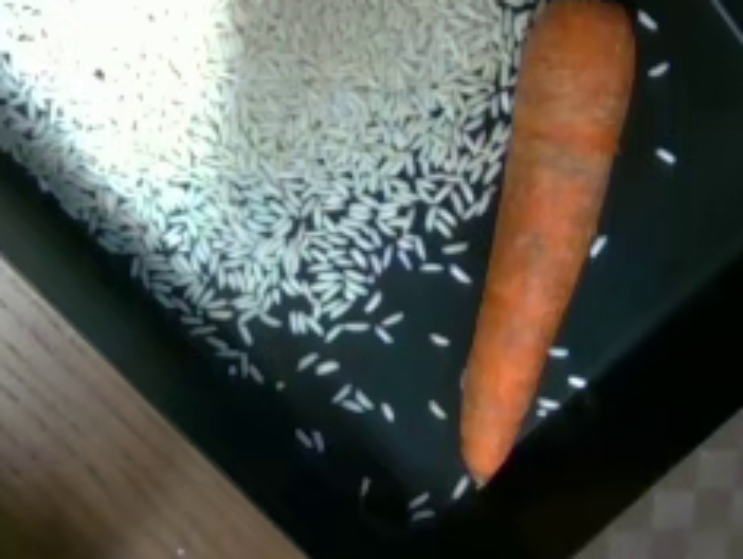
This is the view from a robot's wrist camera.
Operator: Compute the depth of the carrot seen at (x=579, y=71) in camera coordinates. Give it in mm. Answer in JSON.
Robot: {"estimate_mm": 249}
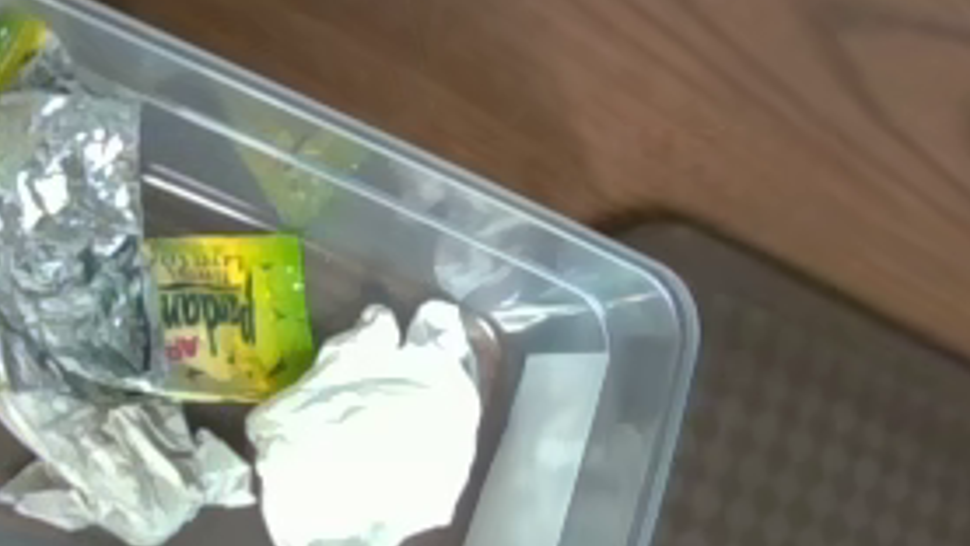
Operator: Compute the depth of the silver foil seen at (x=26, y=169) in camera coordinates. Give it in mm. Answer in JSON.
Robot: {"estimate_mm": 274}
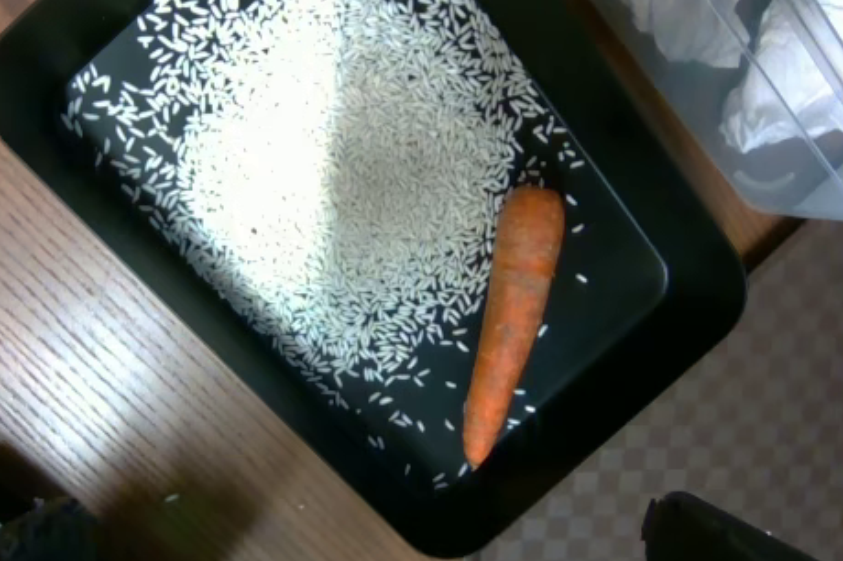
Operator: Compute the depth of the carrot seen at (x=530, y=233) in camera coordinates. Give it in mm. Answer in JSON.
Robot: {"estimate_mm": 248}
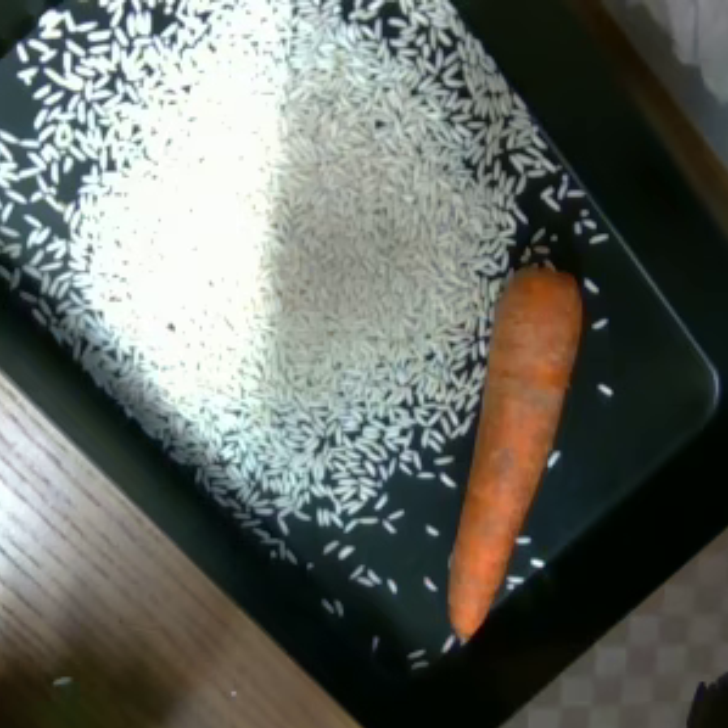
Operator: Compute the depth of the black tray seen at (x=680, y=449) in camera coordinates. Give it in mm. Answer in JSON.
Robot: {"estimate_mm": 292}
